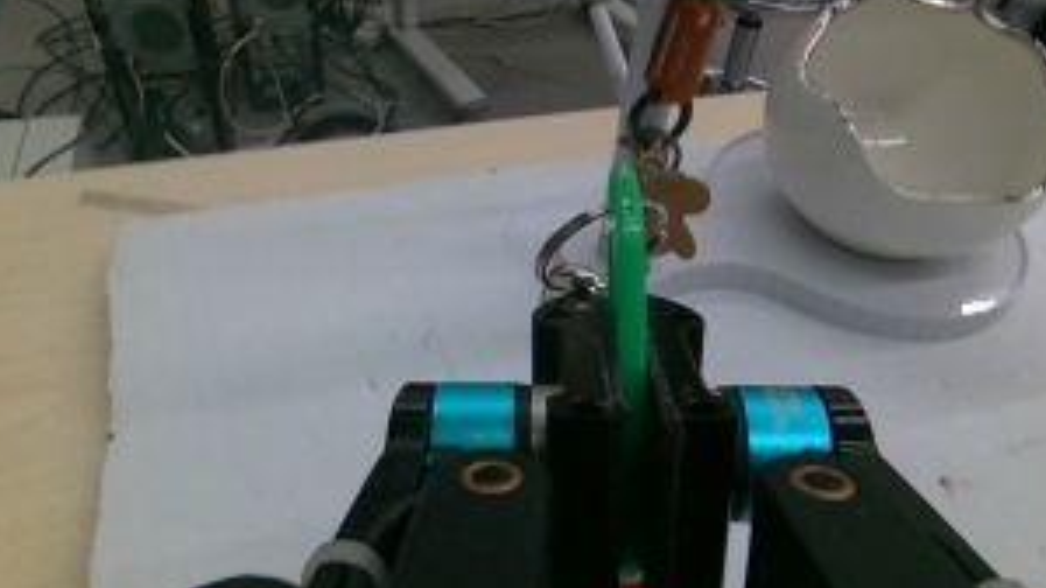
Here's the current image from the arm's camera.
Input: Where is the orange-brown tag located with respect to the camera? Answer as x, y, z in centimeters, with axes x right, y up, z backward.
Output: (5.3, 10.5, -26.7)
